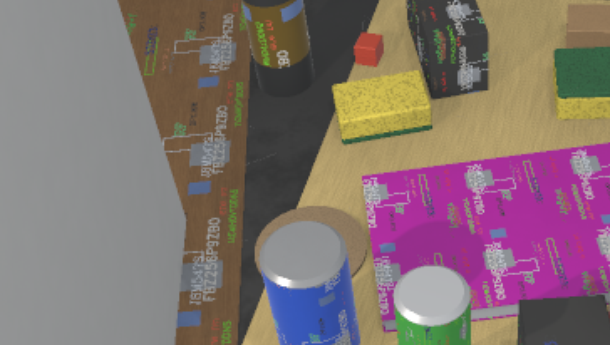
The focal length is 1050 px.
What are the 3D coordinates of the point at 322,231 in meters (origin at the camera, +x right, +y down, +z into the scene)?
(0.013, 0.045, 0.793)

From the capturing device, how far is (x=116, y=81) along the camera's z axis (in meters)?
1.78

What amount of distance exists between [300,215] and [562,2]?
0.40 m

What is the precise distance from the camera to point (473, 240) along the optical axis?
905 millimetres

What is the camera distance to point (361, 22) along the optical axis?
116.8cm

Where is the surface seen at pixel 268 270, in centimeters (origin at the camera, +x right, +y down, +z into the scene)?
(-2.6, 7.2, 77.4)

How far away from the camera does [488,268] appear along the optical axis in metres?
0.88

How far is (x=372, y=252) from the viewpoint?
0.91m

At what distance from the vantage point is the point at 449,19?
3.384 ft

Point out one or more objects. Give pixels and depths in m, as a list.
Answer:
- book [506,225]: 0.912 m
- can [310,297]: 0.770 m
- block [369,49]: 1.095 m

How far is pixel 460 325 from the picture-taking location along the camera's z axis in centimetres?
72.1

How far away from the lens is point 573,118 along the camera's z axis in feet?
3.33
